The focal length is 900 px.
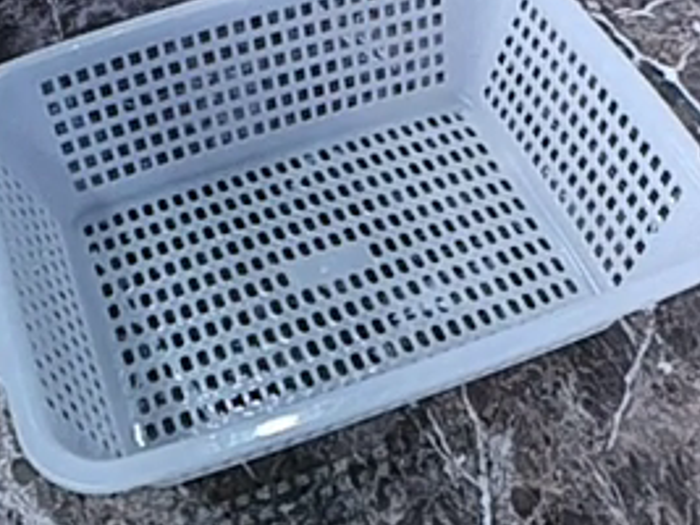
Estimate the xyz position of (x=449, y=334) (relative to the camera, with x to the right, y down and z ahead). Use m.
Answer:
(0.054, 0.038, 0.486)

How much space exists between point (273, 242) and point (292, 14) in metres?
0.134

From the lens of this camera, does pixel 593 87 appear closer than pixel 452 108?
Yes

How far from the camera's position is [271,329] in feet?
1.591

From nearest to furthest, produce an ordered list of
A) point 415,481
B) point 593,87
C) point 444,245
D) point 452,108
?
point 415,481 < point 593,87 < point 444,245 < point 452,108

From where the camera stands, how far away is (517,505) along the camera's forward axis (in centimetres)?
43.7

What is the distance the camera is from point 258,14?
19.83 inches

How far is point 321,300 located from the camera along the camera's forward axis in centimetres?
49.7

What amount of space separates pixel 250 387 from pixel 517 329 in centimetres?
15.8

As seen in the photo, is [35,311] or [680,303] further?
[680,303]

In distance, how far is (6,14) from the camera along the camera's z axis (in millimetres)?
655

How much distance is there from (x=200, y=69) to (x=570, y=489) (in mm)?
308

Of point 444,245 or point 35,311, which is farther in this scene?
point 444,245

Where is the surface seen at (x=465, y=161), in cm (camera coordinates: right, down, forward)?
(7.2, -6.3, 55.9)

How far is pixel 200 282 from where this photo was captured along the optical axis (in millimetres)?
502

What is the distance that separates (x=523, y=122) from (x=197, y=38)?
202 millimetres

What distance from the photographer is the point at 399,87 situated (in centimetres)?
57.2

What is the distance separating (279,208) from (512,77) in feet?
0.546

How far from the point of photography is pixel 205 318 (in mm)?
487

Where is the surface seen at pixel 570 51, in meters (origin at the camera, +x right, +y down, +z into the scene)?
(0.127, -0.119, 0.495)

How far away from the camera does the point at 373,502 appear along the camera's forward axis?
0.435m

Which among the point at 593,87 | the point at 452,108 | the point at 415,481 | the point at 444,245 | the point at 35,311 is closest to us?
the point at 35,311

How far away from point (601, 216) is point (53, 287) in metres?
0.302
